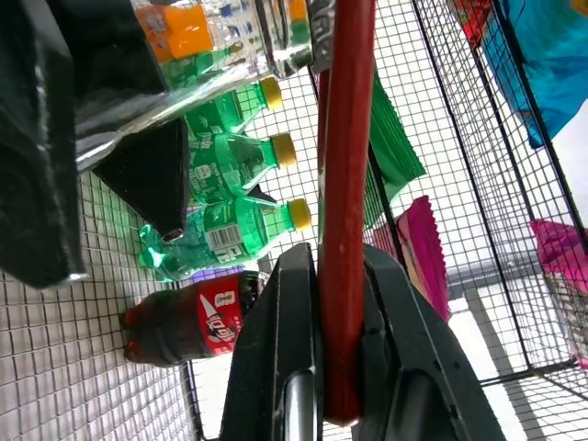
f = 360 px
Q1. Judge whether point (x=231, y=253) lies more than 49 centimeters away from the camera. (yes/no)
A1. No.

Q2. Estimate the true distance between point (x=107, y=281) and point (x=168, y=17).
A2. ~24.6 centimeters.

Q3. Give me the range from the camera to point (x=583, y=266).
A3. ~27.0 centimeters.

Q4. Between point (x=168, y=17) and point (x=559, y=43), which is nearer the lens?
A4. Point (x=168, y=17).

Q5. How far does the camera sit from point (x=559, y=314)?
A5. ~31.3 centimeters.

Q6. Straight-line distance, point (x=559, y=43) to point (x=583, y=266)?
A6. ~16.3 centimeters.

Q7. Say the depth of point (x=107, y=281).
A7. ~27.3 centimeters.

